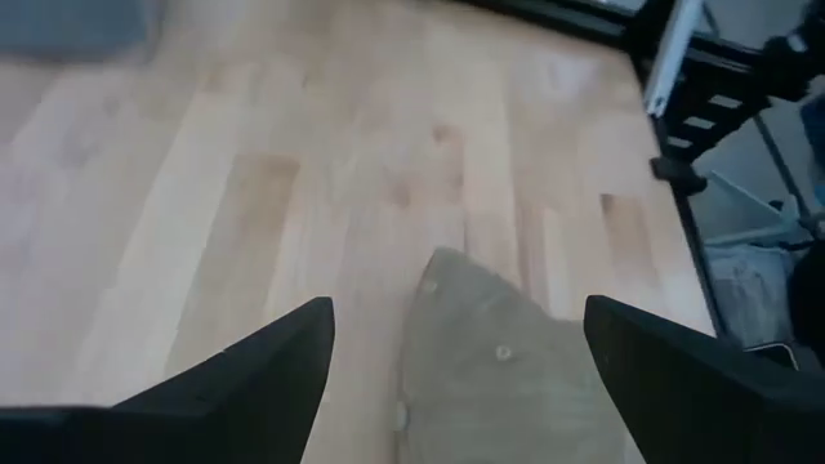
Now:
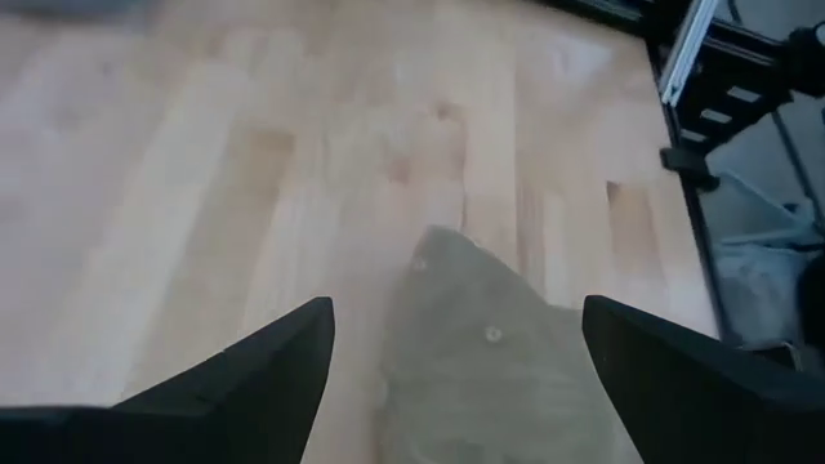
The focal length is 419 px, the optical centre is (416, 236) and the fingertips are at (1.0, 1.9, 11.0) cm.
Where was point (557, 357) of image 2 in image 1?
[566, 372]
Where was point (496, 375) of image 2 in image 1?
[509, 393]
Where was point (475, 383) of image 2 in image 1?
[488, 401]
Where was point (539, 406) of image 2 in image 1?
[551, 421]
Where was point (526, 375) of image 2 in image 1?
[536, 392]
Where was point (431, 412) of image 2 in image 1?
[448, 432]
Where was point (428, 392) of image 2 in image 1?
[445, 412]
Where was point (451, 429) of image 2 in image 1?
[469, 448]
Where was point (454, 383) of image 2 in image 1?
[469, 402]
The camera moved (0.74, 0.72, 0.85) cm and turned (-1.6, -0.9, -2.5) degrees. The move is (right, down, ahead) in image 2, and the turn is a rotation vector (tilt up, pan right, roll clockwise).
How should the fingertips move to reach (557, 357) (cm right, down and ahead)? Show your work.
In image 1: (566, 372)
Lens distortion: small
Corrected for the turn = (566, 372) rotated by (1.6, 0.9, 2.5) degrees = (566, 366)
Shift in x = 566 − 557 = 9 px, too small to triangulate
Depth by eye ≈ 20.9 cm
Right of the camera = (x − centre x) × depth ÷ focal length = (557 − 416) × 20.9 ÷ 419 = 7.0 cm
Down from the camera = (y − centre y) × depth ÷ focal length = (357 − 236) × 20.9 ÷ 419 = 6.0 cm
From the fingertips = (right, down, depth) − fingertips = (7.0, 6.0, 20.9) − (1.0, 1.9, 11.0) = (6.0, 4.1, 9.9) cm
Would the fingertips close on that exact spot? no
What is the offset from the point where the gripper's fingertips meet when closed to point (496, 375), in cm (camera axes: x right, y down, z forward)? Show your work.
In image 1: (509, 393)
Lens distortion: small
Corrected for the turn = (509, 393) rotated by (1.6, 0.9, 2.5) degrees = (508, 384)
Shift in x = 508 − 496 = 12 px
Pixels from centre = 508 − 416 = 92 px
Depth = (focal length × move right − pixels from centre × move ahead) ÷ shift = (419 × 0.74 − 92 × 0.85) ÷ 12 = (310.06 − 78.2) ÷ 12 = 231.86 ÷ 12 = 19.3 cm
Right of the camera = (x − centre x) × depth ÷ focal length = (496 − 416) × 19.3 ÷ 419 = 3.7 cm
Down from the camera = (y − centre y) × depth ÷ focal length = (375 − 236) × 19.3 ÷ 419 = 6.4 cm
From the fingertips = (right, down, depth) − fingertips = (3.7, 6.4, 19.3) − (1.0, 1.9, 11.0) = (2.7, 4.5, 8.3) cm
Would the fingertips close on that exact spot? no
